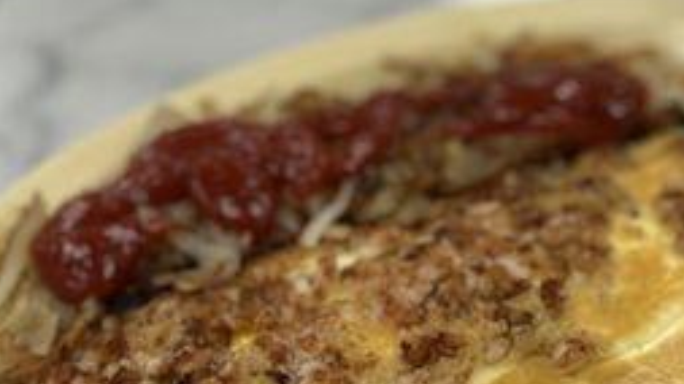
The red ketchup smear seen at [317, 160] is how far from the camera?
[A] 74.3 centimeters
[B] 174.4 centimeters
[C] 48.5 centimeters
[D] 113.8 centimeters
C
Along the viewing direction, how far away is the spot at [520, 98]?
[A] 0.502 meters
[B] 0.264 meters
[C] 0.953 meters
A
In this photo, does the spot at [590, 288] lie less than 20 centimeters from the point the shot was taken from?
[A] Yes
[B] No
B
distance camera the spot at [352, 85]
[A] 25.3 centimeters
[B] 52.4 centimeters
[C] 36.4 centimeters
B
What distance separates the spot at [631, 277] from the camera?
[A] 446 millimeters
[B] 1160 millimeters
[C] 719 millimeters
A
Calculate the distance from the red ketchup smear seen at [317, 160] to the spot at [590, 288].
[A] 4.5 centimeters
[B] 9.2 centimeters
B
